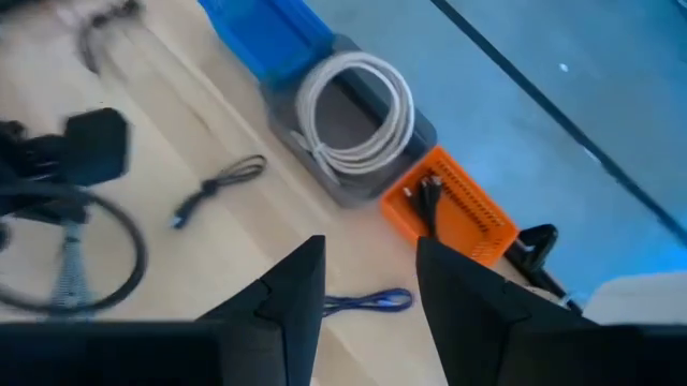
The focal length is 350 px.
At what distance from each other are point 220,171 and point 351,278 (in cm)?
21.4

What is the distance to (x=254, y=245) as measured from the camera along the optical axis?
0.42 metres

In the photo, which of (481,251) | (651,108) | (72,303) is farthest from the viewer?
(651,108)

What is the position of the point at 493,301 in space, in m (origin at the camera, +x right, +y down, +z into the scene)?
(0.029, 0.021, 0.066)

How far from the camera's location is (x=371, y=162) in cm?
43.5

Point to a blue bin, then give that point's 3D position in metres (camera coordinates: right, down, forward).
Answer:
(268,39), at (-0.107, -0.223, 0.509)

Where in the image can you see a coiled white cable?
(354, 107)

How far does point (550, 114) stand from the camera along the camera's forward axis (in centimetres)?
169.3

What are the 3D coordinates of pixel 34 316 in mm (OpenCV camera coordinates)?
(-318, 131, 358)

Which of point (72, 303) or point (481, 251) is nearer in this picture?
point (72, 303)

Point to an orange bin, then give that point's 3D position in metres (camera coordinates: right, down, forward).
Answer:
[456, 209], at (0.160, 0.026, 0.486)

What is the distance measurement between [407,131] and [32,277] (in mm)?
445

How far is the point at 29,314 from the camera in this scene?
0.36 m

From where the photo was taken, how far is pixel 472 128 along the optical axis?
1.58m

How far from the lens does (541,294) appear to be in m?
0.44

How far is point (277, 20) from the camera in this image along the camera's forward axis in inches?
20.49

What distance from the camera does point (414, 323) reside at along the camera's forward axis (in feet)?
1.43

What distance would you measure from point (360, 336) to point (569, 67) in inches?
78.84

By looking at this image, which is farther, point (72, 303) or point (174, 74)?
point (174, 74)

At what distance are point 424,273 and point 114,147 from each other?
259 mm
